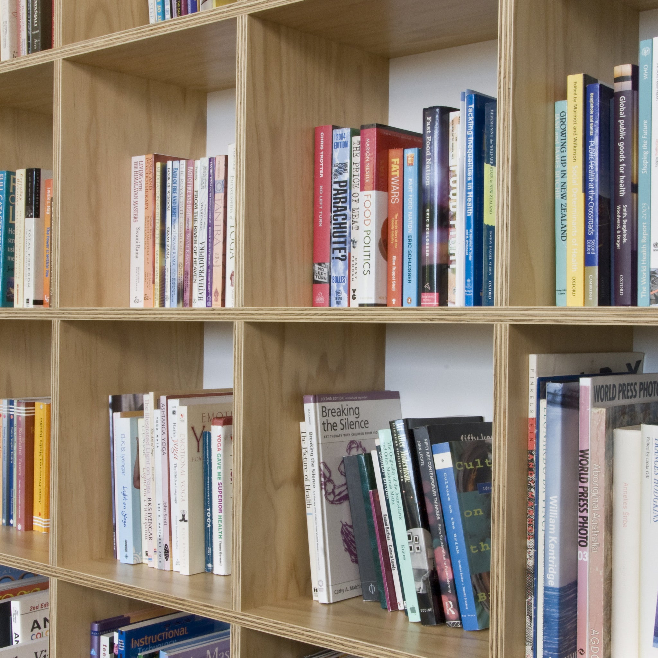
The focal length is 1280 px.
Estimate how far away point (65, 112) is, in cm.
171.1
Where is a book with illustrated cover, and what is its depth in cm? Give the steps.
Pixel: (332, 493)
Opposite edges: (330, 602), (349, 395)
Size in the image = sqrt((349 - 330)**2 + (602 - 395)**2) = 208 px
True size ~ 25.0 cm
Distance from the camera = focal length * true size / size in the image = 1280 * 25.0 / 208 = 153.8 cm
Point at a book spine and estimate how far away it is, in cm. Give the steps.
Pixel: (624, 187)
Opposite edges: (624, 305), (626, 64)
Size in the image = sqrt((626 - 624)**2 + (305 - 64)**2) = 241 px
True size ~ 24.1 cm
Distance from the camera = focal length * true size / size in the image = 1280 * 24.1 / 241 = 128.0 cm
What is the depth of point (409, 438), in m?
1.442
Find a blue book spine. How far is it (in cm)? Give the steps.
Pixel: (643, 173)
Opposite edges: (641, 305), (647, 39)
Size in the image = sqrt((647 - 641)**2 + (305 - 39)**2) = 266 px
True size ~ 26.3 cm
Distance from the camera = focal length * true size / size in the image = 1280 * 26.3 / 266 = 126.6 cm
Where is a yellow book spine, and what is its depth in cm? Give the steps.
Pixel: (574, 192)
Opposite edges: (574, 76), (576, 304)
Size in the image = sqrt((576 - 574)**2 + (304 - 76)**2) = 228 px
True size ~ 23.5 cm
Distance from the camera = focal length * true size / size in the image = 1280 * 23.5 / 228 = 131.9 cm
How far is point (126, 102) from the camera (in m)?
1.794
